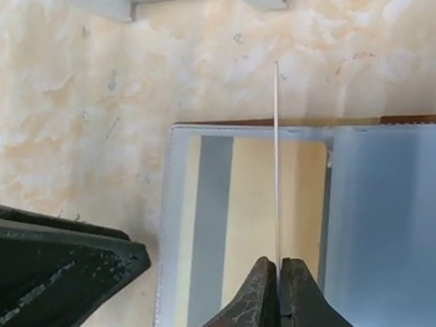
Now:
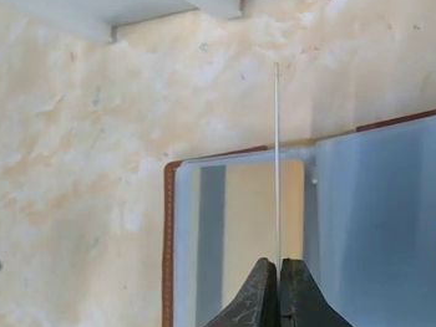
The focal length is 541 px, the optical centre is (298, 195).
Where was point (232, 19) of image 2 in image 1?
[273, 10]
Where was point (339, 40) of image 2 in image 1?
[399, 48]
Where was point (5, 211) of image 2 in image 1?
[9, 196]
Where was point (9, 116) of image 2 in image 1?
[12, 91]
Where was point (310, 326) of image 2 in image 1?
on the gripper
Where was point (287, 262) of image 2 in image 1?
on the gripper
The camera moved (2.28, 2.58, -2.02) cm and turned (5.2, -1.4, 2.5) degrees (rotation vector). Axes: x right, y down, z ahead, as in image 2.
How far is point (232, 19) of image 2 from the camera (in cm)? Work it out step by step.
Match in image 1: (273, 10)
Lens distortion: small
With the camera's turn undone = (273, 10) rotated by (-5.2, 1.4, -2.5) degrees = (280, 64)
Disparity in x = 280 - 232 = 48 px
Pixels from centre = 280 - 298 = -18 px
Depth = (focal length × move right - pixels from centre × move ahead) / disparity = (541 × 2.28 - (-18) × (-2.02)) / 48 = (1233.48 - 36.36) / 48 = 1197.12 / 48 = 24.9 cm
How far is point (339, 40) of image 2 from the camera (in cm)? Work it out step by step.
Match in image 1: (399, 48)
Lens distortion: small
With the camera's turn undone = (399, 48) rotated by (-5.2, 1.4, -2.5) degrees = (405, 95)
Disparity in x = 405 - 339 = 66 px
Pixels from centre = 405 - 298 = 107 px
Depth = (focal length × move right - pixels from centre × move ahead) / disparity = (541 × 2.28 - 107 × (-2.02)) / 66 = (1233.48 - (-216.14)) / 66 = 1449.62 / 66 = 22.0 cm
